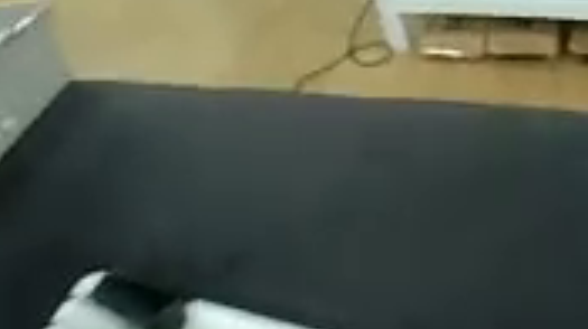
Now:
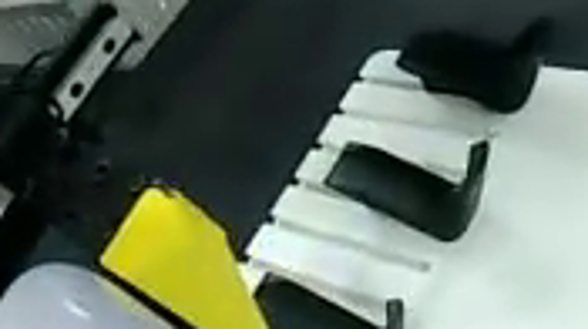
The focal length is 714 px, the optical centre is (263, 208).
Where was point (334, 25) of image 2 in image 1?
[76, 232]
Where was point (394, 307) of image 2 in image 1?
out of view
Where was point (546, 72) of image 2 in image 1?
[197, 315]
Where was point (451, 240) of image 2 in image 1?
out of view
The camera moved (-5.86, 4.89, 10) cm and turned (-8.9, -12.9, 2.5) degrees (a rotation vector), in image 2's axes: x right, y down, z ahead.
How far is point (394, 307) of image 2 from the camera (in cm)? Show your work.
Same point in image 1: out of view, so can't triangulate
Estimated depth ≈ 21.1 cm
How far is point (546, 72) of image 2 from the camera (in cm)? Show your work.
Same point in image 1: (197, 315)
Lens distortion: too large to triangulate
Estimated depth ≈ 26.6 cm
